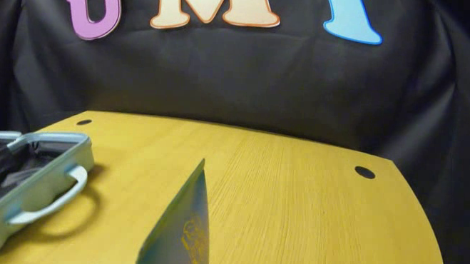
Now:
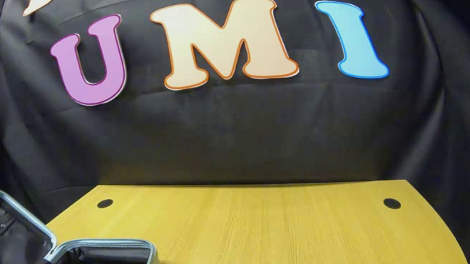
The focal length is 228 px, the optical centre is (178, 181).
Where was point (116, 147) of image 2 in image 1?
[104, 76]
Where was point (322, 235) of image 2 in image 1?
[263, 172]
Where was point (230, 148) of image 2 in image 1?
[202, 84]
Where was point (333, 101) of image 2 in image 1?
[312, 55]
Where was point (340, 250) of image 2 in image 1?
[276, 188]
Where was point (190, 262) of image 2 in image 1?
[121, 167]
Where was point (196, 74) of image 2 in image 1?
[179, 17]
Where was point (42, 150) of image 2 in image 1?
[45, 79]
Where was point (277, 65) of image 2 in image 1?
[257, 16]
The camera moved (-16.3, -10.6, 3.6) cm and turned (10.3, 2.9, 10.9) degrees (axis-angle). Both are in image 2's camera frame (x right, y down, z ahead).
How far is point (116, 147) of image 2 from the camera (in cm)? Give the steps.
Same point in image 1: (104, 76)
Lens distortion: too large to triangulate
Depth: about 71.7 cm
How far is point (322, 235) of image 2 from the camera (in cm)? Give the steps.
Same point in image 1: (263, 172)
Lens distortion: too large to triangulate
Depth: about 41.6 cm
